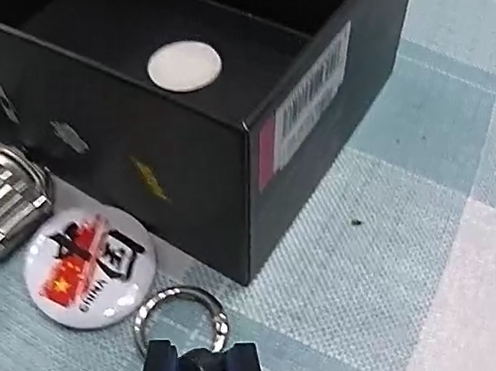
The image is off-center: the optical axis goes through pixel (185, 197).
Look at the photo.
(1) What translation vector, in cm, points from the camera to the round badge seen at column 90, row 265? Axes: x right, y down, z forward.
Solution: (-3.6, 1.5, 17.0)
